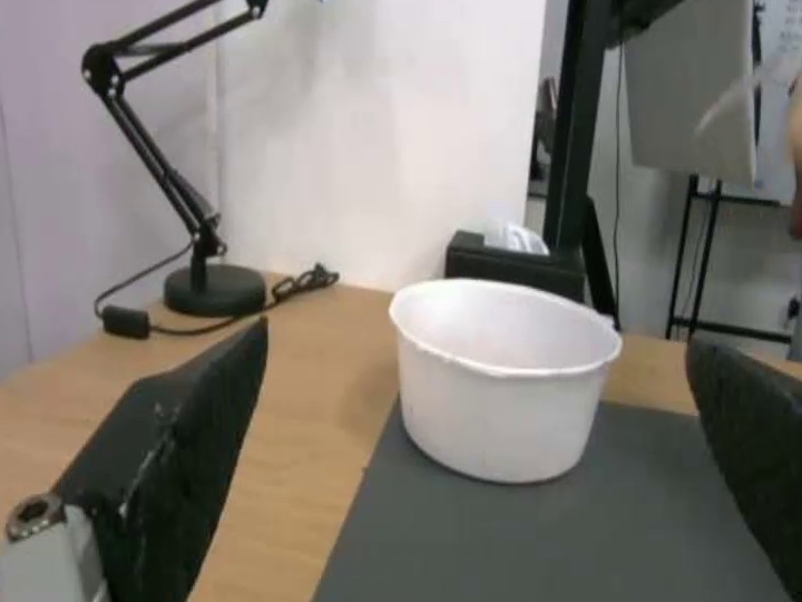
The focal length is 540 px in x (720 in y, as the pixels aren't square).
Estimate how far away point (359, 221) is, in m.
0.922
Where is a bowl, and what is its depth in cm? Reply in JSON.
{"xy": [506, 380], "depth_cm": 44.0}
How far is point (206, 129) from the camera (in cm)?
90.6
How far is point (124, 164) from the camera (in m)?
0.935
